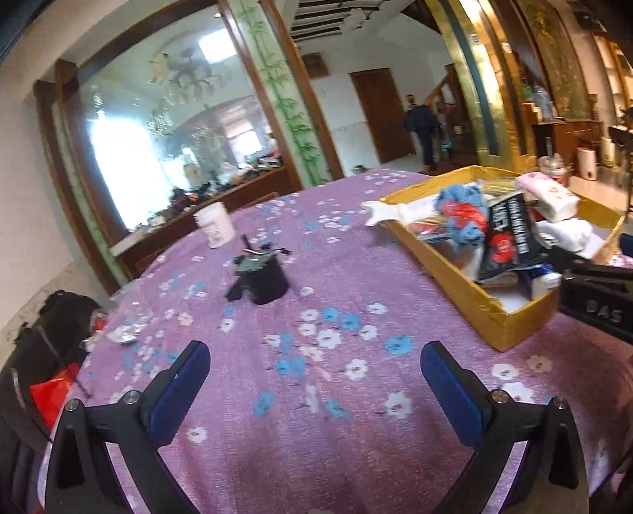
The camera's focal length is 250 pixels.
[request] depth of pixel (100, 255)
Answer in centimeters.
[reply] 128cm.
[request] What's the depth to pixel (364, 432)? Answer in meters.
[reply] 0.13m.
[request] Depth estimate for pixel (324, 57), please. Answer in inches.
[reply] 148in.
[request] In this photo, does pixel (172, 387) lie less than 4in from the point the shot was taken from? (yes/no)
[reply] Yes.
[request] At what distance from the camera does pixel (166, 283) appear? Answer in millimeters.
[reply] 553mm.
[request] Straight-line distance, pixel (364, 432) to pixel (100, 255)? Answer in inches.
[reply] 76in.
